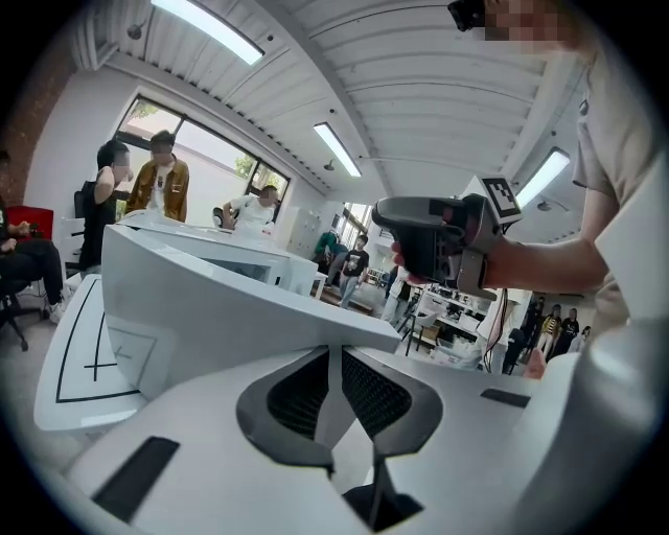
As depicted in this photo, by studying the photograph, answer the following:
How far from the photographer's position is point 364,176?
10.450 feet

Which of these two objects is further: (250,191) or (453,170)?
(250,191)

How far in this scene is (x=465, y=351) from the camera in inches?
87.75

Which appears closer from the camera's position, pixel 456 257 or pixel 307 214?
pixel 456 257

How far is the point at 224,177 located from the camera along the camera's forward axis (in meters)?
2.510

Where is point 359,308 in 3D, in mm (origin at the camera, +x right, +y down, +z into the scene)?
(568, 933, 3567)

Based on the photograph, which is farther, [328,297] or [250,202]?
[328,297]

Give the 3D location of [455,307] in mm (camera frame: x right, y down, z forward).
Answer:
(3043, 990, 3362)

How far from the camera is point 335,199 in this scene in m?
4.457

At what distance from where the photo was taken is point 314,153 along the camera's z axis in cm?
282.4

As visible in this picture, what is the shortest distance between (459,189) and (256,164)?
4.110 metres

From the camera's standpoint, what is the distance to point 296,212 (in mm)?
3472

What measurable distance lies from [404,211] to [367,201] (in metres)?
4.276

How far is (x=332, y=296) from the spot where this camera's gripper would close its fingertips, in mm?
3762

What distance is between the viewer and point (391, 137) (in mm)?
1811

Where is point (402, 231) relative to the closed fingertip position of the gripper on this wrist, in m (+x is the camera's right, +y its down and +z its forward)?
(0.086, -0.105, 0.094)

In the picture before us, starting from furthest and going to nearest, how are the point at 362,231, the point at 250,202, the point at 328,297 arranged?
the point at 362,231, the point at 328,297, the point at 250,202

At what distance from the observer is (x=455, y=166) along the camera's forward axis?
5.590ft

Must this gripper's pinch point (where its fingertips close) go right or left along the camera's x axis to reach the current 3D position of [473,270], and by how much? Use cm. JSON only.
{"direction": "right", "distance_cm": 15.4}

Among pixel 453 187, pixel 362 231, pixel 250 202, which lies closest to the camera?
pixel 250 202

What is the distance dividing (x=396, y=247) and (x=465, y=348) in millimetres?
3489

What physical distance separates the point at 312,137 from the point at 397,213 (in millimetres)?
3160

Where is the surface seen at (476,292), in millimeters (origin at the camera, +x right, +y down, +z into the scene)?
(169, 28, 150)

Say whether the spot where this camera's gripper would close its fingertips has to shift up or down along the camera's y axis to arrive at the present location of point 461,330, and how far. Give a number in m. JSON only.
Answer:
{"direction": "down", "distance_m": 1.218}

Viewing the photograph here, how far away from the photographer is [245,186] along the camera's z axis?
2.933 m

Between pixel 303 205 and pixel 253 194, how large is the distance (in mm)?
1368

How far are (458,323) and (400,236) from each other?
334.9 cm
